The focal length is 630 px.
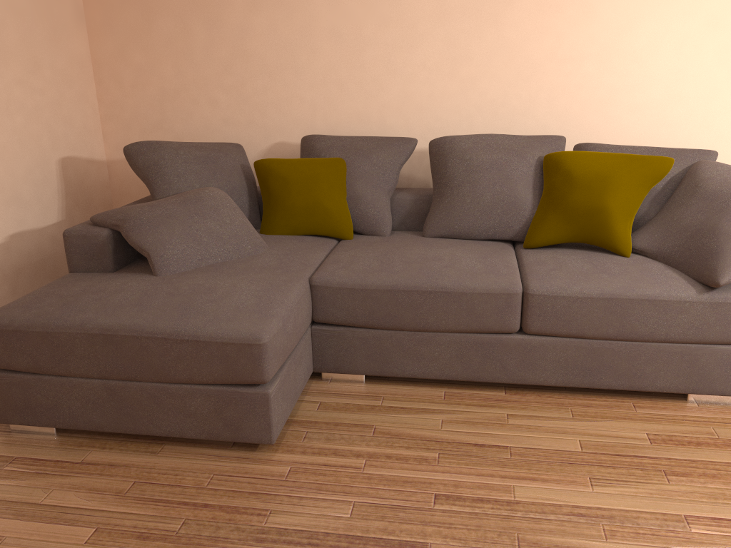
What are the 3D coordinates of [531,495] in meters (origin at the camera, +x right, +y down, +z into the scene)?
(0.61, 0.81, 2.31)

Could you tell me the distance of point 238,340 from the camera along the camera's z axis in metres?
2.43

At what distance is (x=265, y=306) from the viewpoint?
265 centimetres

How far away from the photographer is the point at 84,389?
8.60 ft

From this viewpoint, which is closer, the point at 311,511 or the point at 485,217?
the point at 311,511

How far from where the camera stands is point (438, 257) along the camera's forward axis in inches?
125

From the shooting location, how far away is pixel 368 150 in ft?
12.4

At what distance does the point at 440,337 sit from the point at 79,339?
1.57 metres

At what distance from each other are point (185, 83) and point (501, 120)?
83.3 inches

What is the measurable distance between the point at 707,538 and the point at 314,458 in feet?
4.65

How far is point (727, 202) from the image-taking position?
2834mm

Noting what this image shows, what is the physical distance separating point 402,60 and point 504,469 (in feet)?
8.63

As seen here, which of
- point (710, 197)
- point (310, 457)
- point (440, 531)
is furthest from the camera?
point (710, 197)

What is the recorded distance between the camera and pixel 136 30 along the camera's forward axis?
4221 millimetres

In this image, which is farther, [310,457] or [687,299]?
[687,299]

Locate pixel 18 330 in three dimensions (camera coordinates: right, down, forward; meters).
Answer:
(-1.41, 0.23, 2.58)

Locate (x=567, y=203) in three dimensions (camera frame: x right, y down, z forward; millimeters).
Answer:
(1032, -362, 3228)

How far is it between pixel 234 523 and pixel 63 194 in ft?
9.10

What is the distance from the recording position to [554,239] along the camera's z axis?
329cm

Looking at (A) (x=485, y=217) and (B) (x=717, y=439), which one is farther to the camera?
(A) (x=485, y=217)

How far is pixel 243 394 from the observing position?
2.50 metres

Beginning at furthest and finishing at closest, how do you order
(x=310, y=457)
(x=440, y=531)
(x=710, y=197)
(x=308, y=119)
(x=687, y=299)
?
(x=308, y=119) → (x=710, y=197) → (x=687, y=299) → (x=310, y=457) → (x=440, y=531)

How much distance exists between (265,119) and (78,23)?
53.9 inches
